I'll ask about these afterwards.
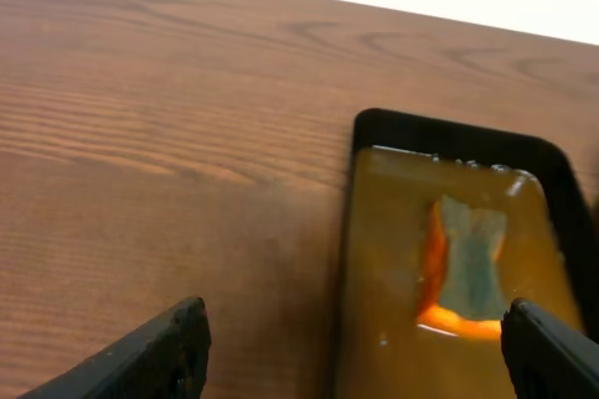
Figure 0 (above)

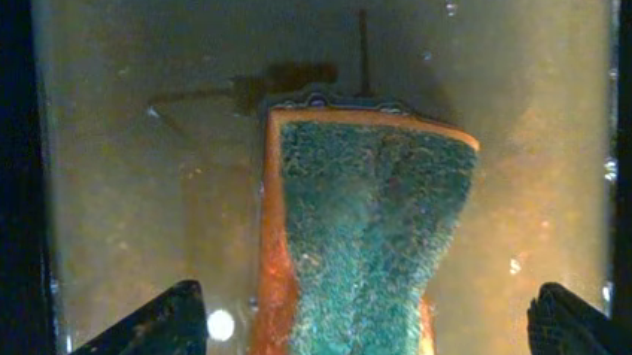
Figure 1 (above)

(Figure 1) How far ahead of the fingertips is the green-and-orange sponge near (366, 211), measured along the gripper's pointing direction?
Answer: The green-and-orange sponge near (366, 211) is 2.7 centimetres ahead.
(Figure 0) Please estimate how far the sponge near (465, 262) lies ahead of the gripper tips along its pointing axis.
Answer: 16.1 centimetres.
